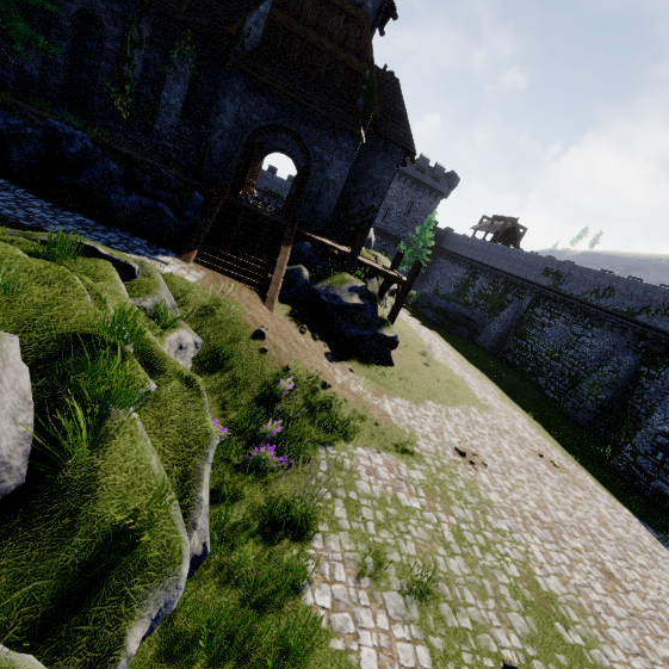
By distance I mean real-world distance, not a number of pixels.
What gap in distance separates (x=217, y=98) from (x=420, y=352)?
16.8 meters

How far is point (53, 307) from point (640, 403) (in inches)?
1186

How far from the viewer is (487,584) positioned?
25.0 feet

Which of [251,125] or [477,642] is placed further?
[251,125]

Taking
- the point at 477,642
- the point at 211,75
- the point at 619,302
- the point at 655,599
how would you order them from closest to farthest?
1. the point at 477,642
2. the point at 655,599
3. the point at 211,75
4. the point at 619,302

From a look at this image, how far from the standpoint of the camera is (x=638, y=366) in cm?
2469

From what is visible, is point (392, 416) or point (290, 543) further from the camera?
point (392, 416)

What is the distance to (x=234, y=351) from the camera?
10.5 meters

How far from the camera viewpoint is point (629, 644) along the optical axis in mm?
7676

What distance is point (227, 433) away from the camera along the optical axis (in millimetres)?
8198

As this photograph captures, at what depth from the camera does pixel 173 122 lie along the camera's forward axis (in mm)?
19380

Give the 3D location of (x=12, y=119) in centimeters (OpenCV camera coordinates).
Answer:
(-1037, -689, 1290)

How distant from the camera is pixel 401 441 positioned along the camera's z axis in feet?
38.8

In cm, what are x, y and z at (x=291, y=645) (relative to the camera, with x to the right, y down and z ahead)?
(-56, 410, 487)

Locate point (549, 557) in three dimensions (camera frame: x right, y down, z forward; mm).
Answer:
(5493, 5715, 9379)

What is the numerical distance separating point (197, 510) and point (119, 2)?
22.5 m

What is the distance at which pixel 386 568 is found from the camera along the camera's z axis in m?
6.70

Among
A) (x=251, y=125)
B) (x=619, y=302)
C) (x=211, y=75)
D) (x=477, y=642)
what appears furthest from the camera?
(x=619, y=302)

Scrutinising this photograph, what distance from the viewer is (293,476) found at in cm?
831

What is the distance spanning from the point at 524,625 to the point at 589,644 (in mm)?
1586

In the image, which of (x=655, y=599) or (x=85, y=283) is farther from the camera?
(x=655, y=599)

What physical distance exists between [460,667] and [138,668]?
15.4ft

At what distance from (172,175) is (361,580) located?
559 inches
